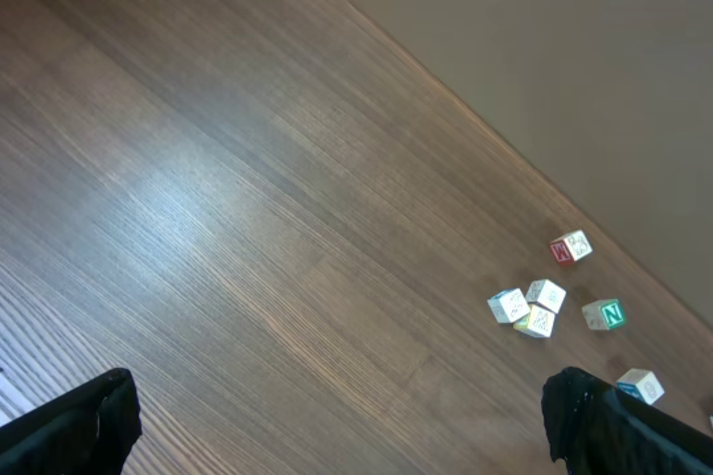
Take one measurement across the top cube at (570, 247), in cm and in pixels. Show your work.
Real size: about 4.2 cm
Edge pixels: (555, 255), (586, 239)
Apparent size = sqrt((586 - 555)^2 + (255 - 239)^2) = 35 px
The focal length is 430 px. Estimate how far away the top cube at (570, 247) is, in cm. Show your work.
Depth = focal length * real size / apparent size = 430 * 4.2 / 35 = 51.6 cm
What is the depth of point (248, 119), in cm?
50.7
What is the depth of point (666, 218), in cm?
51.1
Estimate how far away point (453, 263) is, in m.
0.520
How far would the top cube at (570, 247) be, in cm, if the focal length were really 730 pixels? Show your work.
Depth = focal length * real size / apparent size = 730 * 4.2 / 35 = 87.6 cm
